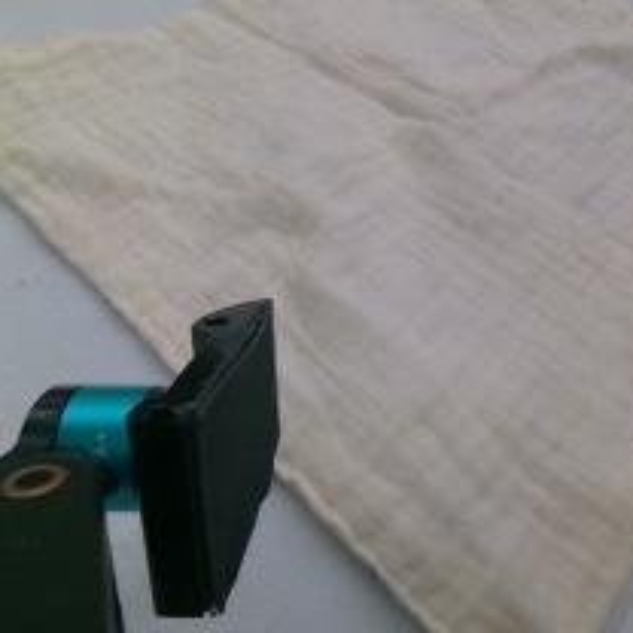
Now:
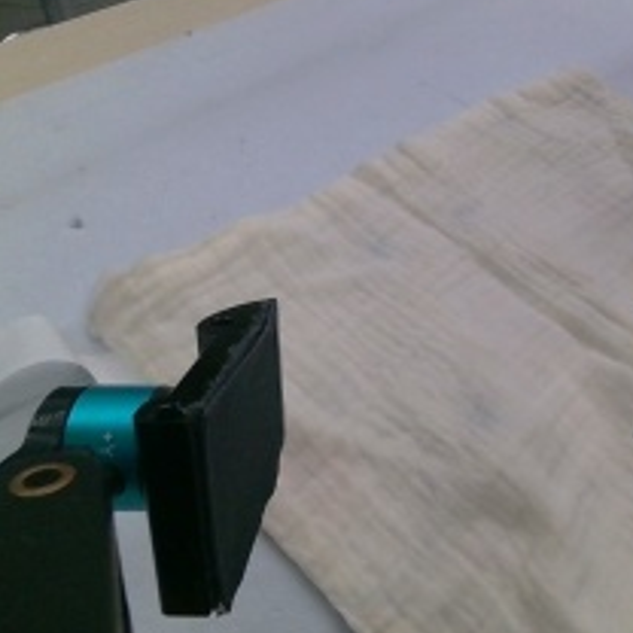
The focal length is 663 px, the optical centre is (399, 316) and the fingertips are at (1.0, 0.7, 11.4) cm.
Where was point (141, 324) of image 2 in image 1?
out of view
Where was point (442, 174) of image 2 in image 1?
[287, 3]
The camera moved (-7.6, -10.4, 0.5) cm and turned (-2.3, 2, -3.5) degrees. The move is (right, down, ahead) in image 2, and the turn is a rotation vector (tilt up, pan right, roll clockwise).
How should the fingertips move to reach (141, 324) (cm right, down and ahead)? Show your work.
Same point in image 1: out of view, so can't triangulate
Depth ≈ 24.0 cm
Right of the camera = (x − centre x) × depth / focal length = (141 − 399) × 24.0 / 663 = -9.3 cm
Down from the camera = (y − centre y) × depth / focal length = (324 − 316) × 24.0 / 663 = 0.3 cm
Offset = (right, down, depth) − fingertips = (-9.3, 0.3, 24.0) − (1.0, 0.7, 11.4) = (-10.3, -0.4, 12.6) cm
Would closing now pinch that exact spot? no
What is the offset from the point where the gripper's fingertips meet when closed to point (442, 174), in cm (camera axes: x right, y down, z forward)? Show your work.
Same point in image 1: (287, 3)
Lens distortion: small
With the camera's turn undone = (287, 3) rotated by (2.3, -2, 3.5) degrees = (281, -39)
Parallax in y = -39 − 174 = -213 px
Pixels from centre = -39 − 316 = -355 px
Depth = (focal length × move down − pixels from centre × move ahead) / parallax = (663 × (-10.4) − (-355) × 0.5) / (-213) = (-6895.2 − (-177.5)) / (-213) = -6717.7 / (-213) = 31.5 cm
Right of the camera = (x − centre x) × depth / focal length = (442 − 399) × 31.5 / 663 = 2.0 cm
Down from the camera = (y − centre y) × depth / focal length = (174 − 316) × 31.5 / 663 = -6.7 cm
Offset = (right, down, depth) − fingertips = (2.0, -6.7, 31.5) − (1.0, 0.7, 11.4) = (1.0, -7.4, 20.1) cm
Would closing now pinch that exact spot? no
